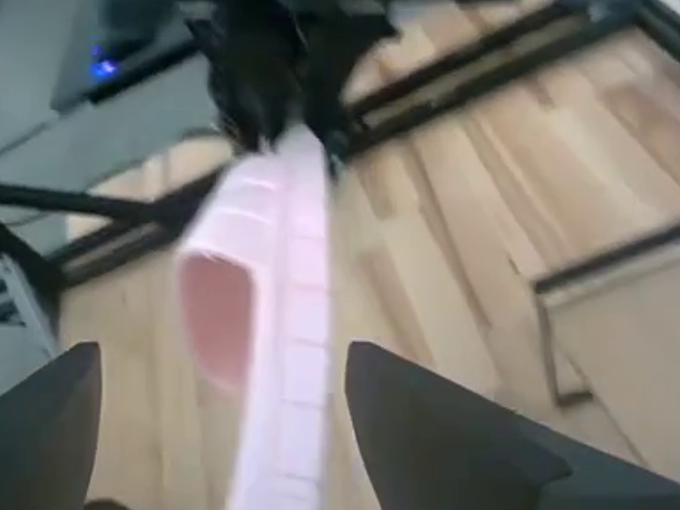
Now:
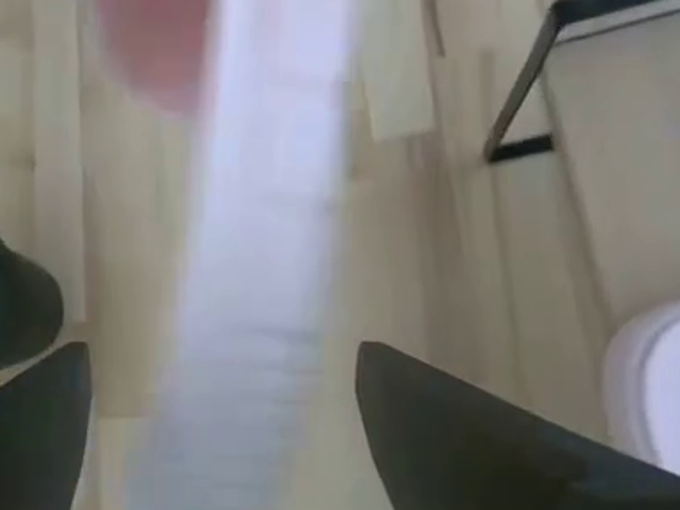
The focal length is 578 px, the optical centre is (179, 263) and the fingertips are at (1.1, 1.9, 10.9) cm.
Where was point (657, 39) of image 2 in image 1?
[632, 298]
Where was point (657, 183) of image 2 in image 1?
[675, 403]
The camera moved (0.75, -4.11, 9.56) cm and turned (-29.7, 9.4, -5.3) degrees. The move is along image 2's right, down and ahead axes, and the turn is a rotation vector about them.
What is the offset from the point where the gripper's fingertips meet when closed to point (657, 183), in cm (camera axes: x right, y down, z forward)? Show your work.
Same point in image 1: (675, 403)
Lens distortion: small
With the camera's turn undone = (675, 403) rotated by (29.7, -9.4, 5.3) degrees = (527, 135)
Disparity in x = 527 − 657 = -130 px
Pixels from centre = 527 − 179 = 348 px
Depth = (focal length × move right − pixels from centre × move ahead) ÷ disparity = (578 × 0.75 − 348 × 9.56) ÷ (-130) = (433.5 − 3326.88) ÷ (-130) = -2893.38 ÷ (-130) = 22.3 cm
Right of the camera ≈ 18.7 cm
Down from the camera ≈ -3.1 cm
Offset = (right, down, depth) − fingertips = (18.7, -3.1, 22.3) − (1.1, 1.9, 10.9) = (17.6, -5.0, 11.4) cm
If I closed now, would that point be between the fingertips? no
